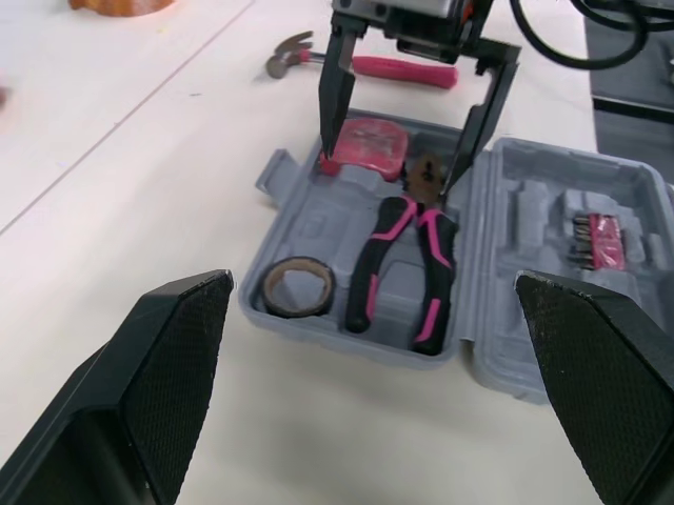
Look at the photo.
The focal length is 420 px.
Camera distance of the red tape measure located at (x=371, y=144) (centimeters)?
Approx. 31.0 centimetres.
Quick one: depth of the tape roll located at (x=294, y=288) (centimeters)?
Approx. 24.0 centimetres.
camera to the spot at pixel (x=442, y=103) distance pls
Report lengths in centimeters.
Approx. 37.6 centimetres.
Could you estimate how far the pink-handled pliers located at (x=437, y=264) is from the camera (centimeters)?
Approx. 24.3 centimetres.
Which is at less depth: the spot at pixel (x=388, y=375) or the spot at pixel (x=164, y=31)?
The spot at pixel (x=388, y=375).
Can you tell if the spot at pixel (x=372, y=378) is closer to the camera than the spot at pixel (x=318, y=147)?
Yep.
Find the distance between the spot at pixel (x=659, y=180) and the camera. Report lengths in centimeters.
Approx. 29.1 centimetres.
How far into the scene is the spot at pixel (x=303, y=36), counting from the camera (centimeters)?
Approx. 41.7 centimetres.
